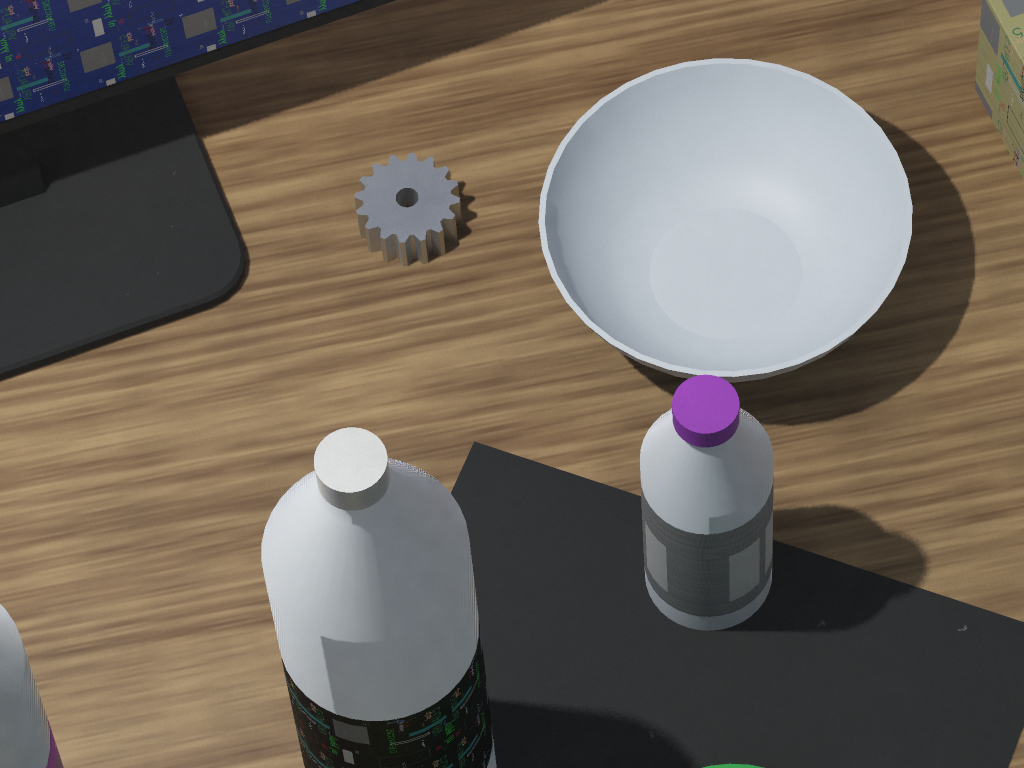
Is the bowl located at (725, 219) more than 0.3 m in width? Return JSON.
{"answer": false}
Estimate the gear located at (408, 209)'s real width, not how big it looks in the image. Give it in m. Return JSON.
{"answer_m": 0.05}
